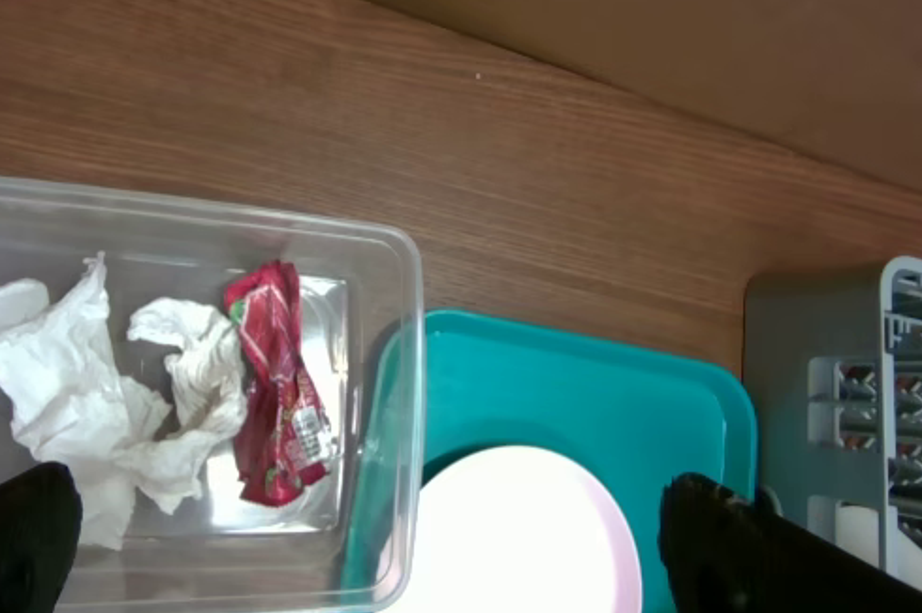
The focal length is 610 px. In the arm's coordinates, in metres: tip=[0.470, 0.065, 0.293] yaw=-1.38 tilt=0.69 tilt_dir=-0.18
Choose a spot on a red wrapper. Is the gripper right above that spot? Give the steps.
Red wrapper: at (281, 442)
Spot straight below the gripper: (240, 419)
Error right in the image ≈ 0.023 m
Error up in the image ≈ -0.014 m
Image right, in the arm's axes = (cos(yaw), sin(yaw)) = (cos(-1.38), sin(-1.38)) = (0.190, -0.982)
Image up, in the arm's axes = (-sin(yaw), cos(yaw)) = (0.982, 0.190)
Move = error right × image right + error up × image up = 0.023 × (0.190, -0.982) + (-0.014) × (0.982, 0.190) = (-0.009, -0.025) m
New position = tip + move = (0.470, 0.065) + (-0.009, -0.025) = (0.461, 0.040) m
Distance to move = √((-0.009)² + (-0.025)²) = 0.027 m
Lined up (within 0.02 m)? 0.027 ≥ 0.02, so no
